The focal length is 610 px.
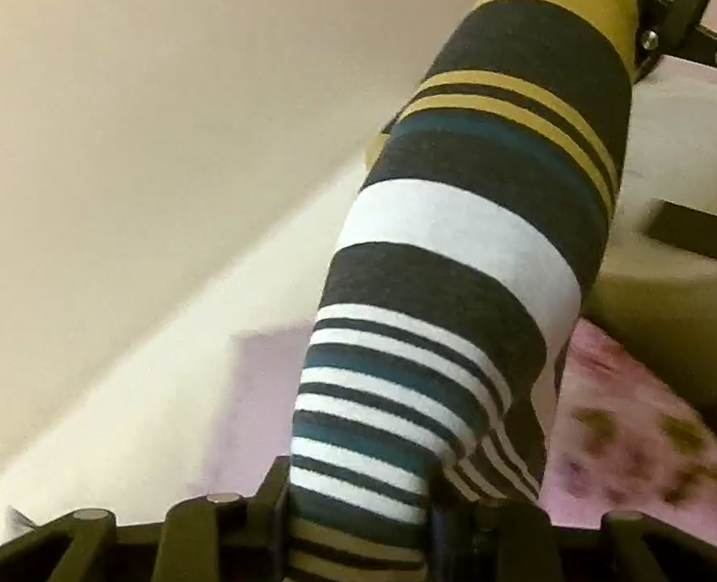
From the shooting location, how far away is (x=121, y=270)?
0.832 m

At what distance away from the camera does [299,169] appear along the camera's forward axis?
0.905 meters

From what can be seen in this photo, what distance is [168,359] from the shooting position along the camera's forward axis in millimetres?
825

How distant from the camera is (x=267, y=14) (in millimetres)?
789

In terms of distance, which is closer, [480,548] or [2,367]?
[480,548]

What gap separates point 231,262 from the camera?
2.983 feet

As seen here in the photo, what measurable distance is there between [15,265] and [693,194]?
1.011 metres

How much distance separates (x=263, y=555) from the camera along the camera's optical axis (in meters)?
0.096

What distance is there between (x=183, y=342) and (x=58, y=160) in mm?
310

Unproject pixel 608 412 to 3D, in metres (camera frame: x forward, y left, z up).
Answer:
(0.736, -0.325, -0.155)

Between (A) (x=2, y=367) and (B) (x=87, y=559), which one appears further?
(A) (x=2, y=367)

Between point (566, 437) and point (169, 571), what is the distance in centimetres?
74.9

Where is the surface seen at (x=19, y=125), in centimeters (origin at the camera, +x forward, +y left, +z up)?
(68.9, 44.2, 22.4)

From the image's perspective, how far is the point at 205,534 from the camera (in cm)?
8.8

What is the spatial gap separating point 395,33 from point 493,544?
2.990 ft

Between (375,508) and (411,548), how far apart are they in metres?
0.011

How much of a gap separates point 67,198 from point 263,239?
0.296m

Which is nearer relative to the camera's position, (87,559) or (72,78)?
(87,559)

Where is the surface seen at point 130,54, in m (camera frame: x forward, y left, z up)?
(0.723, 0.300, 0.317)

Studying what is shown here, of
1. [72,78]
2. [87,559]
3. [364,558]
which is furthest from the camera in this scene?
[72,78]

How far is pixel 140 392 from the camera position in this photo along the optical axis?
0.810 meters

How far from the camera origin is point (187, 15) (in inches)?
29.04

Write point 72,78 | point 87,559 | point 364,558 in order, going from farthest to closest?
1. point 72,78
2. point 364,558
3. point 87,559
